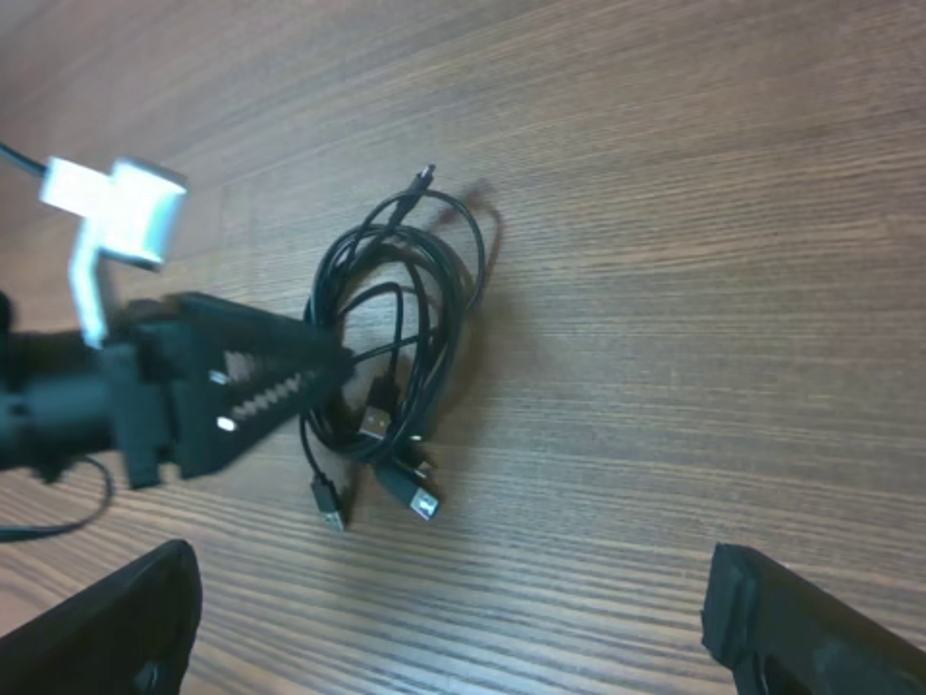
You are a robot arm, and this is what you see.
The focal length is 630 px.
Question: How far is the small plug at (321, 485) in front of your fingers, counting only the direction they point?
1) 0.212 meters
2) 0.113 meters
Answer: 1

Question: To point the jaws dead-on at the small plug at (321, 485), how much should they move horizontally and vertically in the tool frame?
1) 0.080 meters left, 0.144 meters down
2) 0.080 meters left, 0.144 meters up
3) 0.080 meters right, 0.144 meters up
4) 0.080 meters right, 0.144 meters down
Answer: 1

